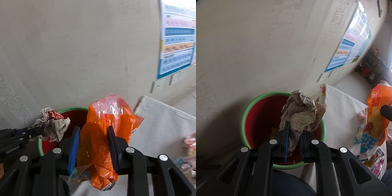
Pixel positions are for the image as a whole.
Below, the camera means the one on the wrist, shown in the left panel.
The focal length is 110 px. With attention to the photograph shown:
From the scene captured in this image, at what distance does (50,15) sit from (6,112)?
414 millimetres

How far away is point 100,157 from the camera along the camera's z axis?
0.358ft

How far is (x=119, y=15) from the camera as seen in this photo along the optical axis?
28.6cm

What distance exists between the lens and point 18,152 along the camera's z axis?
0.125 m

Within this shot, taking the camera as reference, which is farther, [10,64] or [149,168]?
[10,64]

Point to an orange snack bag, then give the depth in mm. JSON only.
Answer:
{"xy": [103, 132], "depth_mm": 112}

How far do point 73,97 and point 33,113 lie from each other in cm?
19.1

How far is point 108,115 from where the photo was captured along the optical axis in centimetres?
13.0

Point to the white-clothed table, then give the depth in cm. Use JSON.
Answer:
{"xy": [167, 125], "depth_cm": 31.6}

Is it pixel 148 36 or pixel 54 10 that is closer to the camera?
pixel 54 10

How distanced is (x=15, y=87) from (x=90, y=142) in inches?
14.18

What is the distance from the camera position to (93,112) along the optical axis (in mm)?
123

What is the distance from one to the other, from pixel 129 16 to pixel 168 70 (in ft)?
1.323

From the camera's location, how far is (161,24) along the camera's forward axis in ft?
1.118

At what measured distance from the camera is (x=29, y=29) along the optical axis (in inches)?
9.00

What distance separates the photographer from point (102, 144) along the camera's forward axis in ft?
0.366

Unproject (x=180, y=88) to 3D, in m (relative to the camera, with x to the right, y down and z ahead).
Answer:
(0.673, -0.083, 0.736)

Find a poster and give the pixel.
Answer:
(185,31)

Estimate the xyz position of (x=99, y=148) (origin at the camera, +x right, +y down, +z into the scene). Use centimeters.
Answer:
(0.2, 5.4, 11.1)

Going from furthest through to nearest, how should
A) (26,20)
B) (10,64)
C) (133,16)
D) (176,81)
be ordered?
(176,81)
(133,16)
(10,64)
(26,20)
